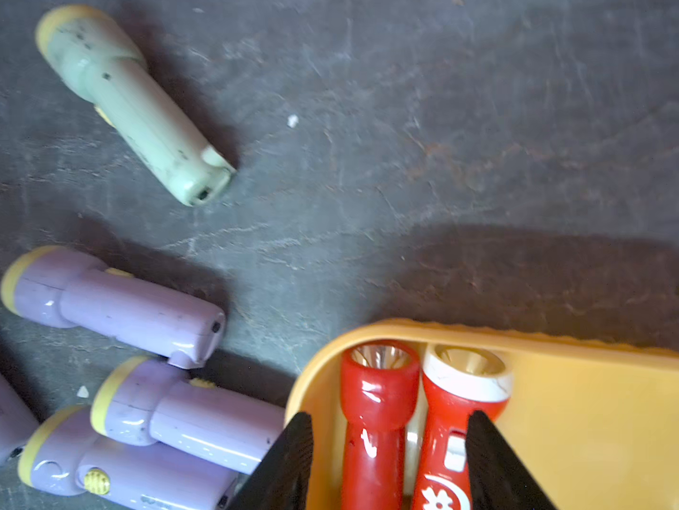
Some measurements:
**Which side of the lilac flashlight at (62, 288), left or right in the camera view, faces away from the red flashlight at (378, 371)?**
left

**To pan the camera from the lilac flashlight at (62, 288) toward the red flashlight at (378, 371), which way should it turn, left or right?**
right

